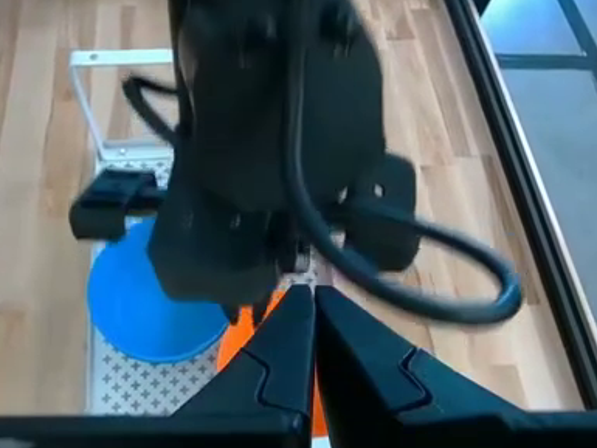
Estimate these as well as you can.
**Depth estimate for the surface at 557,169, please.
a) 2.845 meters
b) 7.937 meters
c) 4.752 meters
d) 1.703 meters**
d

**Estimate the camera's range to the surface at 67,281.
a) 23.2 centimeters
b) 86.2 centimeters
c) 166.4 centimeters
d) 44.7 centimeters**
d

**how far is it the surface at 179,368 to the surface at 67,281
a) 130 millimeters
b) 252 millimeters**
a

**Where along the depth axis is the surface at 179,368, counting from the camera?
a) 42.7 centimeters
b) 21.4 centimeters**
a

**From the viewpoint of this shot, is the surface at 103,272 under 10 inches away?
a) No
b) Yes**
a

